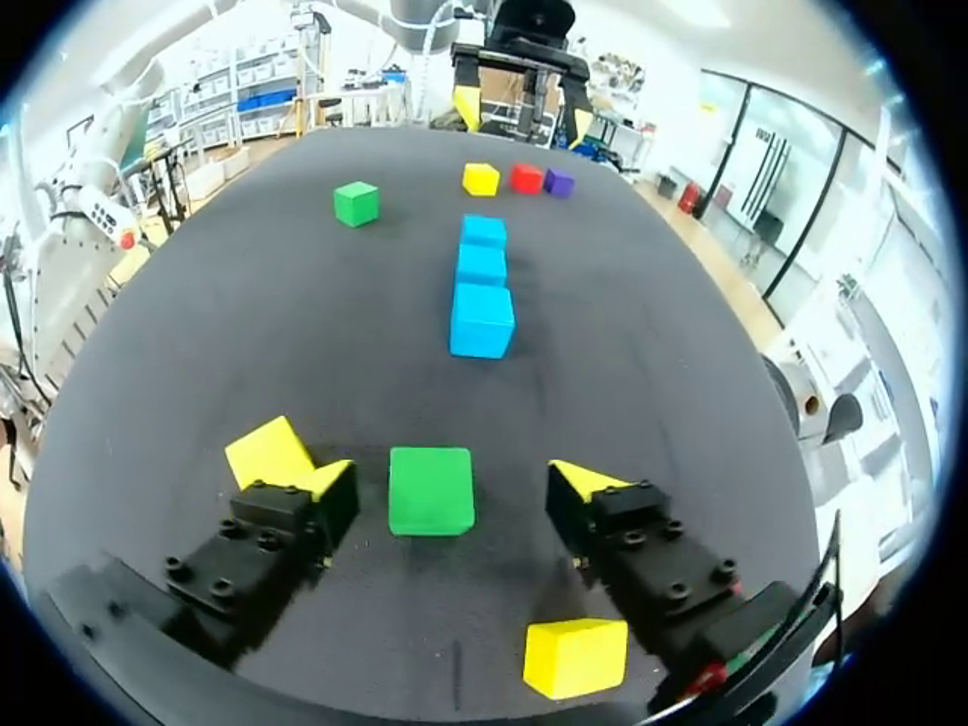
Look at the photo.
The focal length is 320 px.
gripper aperture needed for the blue cube seen at (481, 318) (inches)?
1.3 inches
Distance, the yellow cube seen at (481, 180) to the purple cube seen at (560, 185) (inches)?
4.7 inches
what's the real distance the green cube seen at (431, 480) to the blue cube seen at (481, 318)
(Unit: inches)
3.5 inches
